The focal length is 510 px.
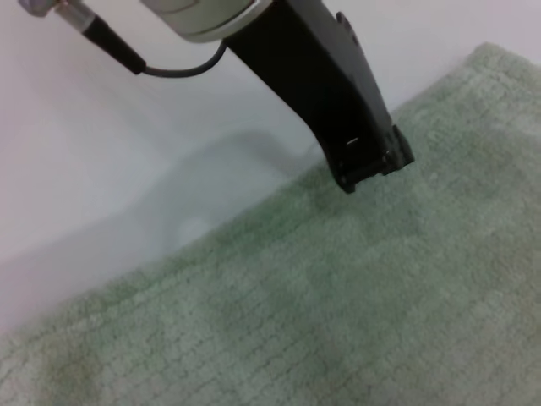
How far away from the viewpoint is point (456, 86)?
0.337m

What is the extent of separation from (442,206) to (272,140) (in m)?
0.109

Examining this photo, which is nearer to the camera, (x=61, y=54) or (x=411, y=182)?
(x=411, y=182)

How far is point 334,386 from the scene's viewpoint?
216 mm

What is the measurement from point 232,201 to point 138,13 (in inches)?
8.99

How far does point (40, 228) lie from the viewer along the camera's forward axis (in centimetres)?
28.2

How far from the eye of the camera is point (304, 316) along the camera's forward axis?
238mm

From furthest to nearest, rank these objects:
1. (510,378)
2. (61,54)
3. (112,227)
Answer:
(61,54), (112,227), (510,378)

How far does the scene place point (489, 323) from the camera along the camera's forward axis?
23.1cm

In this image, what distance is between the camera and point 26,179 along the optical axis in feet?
1.008

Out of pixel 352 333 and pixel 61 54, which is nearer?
pixel 352 333

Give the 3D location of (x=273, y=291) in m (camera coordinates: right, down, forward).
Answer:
(-0.001, 0.042, 0.247)

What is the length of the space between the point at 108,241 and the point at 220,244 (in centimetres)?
6.0

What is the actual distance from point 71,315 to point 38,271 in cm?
4.1

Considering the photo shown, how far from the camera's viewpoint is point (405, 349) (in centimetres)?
22.5

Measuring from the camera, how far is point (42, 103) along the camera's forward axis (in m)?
0.355

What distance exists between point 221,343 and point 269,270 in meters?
0.044

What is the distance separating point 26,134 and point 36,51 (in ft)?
0.326

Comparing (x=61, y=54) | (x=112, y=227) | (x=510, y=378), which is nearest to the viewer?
(x=510, y=378)

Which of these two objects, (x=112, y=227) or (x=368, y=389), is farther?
(x=112, y=227)

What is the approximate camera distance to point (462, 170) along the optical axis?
291 mm

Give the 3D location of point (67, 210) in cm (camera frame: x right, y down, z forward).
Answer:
(-11.7, 0.3, 29.0)

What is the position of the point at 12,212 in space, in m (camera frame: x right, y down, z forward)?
(-0.149, 0.005, 0.291)
